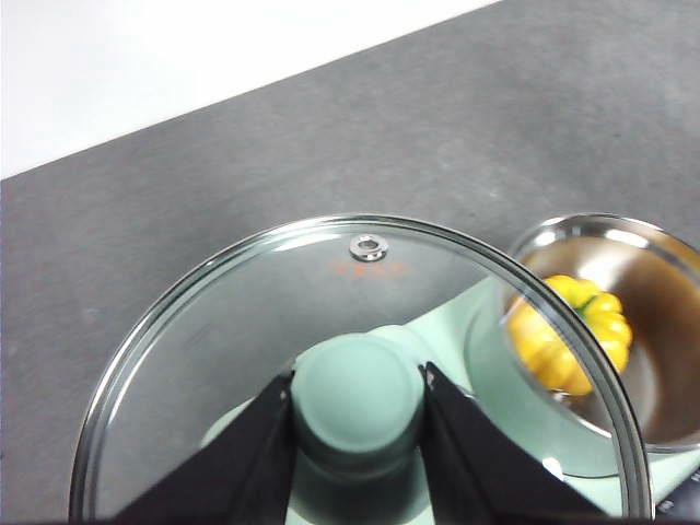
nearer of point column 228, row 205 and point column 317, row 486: point column 317, row 486
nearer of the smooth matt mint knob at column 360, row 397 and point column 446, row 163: smooth matt mint knob at column 360, row 397
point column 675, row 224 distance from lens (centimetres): 52.3
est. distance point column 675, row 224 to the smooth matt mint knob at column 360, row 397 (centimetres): 54.0
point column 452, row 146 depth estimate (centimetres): 57.1
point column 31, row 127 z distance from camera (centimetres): 48.8
